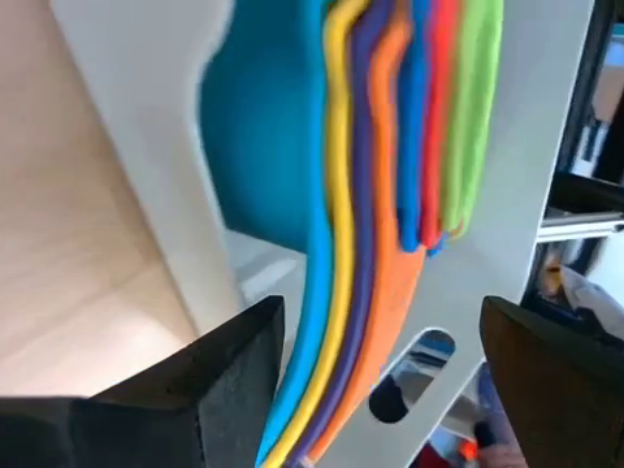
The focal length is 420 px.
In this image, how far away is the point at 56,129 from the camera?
11.2 cm

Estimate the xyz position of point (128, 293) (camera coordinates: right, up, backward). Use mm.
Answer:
(-61, -20, -145)

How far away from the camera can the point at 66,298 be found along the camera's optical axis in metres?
0.130

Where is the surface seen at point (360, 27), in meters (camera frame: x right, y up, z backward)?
(0.010, 0.040, -0.081)

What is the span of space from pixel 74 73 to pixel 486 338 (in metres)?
0.122

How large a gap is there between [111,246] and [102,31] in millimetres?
61

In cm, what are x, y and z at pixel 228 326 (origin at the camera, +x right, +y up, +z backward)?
(-1.7, -1.9, -8.6)

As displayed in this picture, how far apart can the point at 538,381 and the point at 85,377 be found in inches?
5.50

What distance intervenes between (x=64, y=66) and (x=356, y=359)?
0.337 feet

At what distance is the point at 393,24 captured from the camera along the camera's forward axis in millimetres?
80

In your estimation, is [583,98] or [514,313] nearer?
[514,313]

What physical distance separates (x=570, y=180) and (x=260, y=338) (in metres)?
0.508

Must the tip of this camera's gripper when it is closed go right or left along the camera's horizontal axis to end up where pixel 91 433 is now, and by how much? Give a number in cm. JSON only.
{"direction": "left", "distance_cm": 3.8}

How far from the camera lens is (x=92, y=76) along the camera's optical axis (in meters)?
0.114

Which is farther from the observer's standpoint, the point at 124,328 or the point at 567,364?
the point at 124,328

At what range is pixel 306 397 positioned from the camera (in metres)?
0.105

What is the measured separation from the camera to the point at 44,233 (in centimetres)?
11.8

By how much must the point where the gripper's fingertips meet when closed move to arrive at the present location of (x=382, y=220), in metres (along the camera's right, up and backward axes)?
(-0.002, 0.023, 0.013)

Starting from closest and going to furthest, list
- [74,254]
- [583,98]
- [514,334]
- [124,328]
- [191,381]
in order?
[191,381], [514,334], [74,254], [124,328], [583,98]

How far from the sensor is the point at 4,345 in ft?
0.403

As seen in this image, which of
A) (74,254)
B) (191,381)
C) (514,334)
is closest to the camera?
(191,381)

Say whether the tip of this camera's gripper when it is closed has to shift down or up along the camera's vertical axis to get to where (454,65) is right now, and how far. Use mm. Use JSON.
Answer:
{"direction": "up", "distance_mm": 57}

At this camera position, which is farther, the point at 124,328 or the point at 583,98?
the point at 583,98

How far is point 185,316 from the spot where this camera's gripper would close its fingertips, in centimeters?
9.2

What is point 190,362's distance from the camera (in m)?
0.071

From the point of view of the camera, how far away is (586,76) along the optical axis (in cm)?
41.8
